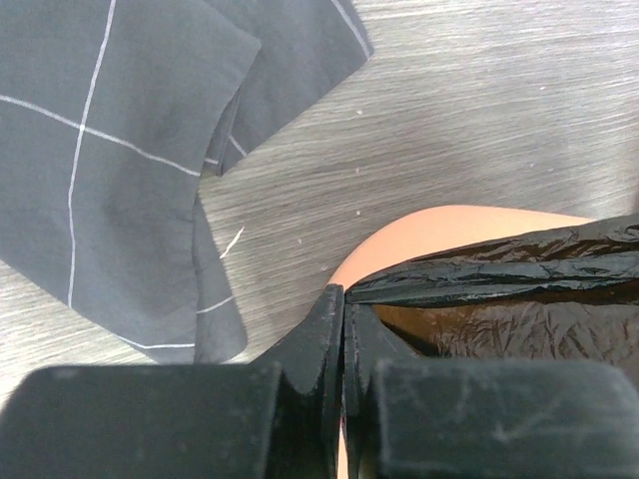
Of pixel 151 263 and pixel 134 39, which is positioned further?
pixel 151 263

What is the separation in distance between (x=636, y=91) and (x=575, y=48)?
0.09 metres

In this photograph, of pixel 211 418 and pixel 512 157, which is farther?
pixel 512 157

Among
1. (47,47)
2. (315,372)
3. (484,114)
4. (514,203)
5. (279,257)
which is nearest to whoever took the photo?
(315,372)

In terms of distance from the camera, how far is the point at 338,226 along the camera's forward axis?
0.28 metres

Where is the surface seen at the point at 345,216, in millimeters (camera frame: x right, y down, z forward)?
(18, -15, 280)

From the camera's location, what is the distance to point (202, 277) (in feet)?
0.81

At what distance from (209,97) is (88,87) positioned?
0.180ft

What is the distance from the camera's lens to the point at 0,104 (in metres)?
0.19

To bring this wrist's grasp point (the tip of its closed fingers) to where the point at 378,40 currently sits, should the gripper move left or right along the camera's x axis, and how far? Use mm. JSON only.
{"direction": "right", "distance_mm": 29}

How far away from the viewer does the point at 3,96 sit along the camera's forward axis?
18.7cm

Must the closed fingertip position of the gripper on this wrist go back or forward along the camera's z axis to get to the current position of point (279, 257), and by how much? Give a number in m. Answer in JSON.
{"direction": "forward", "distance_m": 0.121}

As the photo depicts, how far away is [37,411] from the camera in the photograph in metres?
0.03

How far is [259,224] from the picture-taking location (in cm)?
26.2

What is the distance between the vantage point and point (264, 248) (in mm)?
266

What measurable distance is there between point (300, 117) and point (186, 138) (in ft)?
0.22

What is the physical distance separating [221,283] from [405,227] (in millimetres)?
117

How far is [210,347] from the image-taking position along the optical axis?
0.26m

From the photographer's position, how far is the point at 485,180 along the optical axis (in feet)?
1.03

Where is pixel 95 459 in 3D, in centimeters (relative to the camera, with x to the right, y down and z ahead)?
(-1.6, 1.5, 3.1)

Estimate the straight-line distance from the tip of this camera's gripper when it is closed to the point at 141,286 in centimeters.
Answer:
11.7

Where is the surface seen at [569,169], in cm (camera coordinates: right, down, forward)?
(20.7, -5.8, 34.2)

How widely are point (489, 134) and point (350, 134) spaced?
0.11 m

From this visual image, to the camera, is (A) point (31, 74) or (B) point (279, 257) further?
(B) point (279, 257)

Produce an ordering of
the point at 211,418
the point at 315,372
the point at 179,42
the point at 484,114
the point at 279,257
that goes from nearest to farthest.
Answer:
the point at 211,418, the point at 315,372, the point at 179,42, the point at 279,257, the point at 484,114

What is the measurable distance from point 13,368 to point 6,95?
0.452 feet

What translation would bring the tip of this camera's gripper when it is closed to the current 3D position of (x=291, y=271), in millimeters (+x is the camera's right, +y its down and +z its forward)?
(-26, 2, 126)
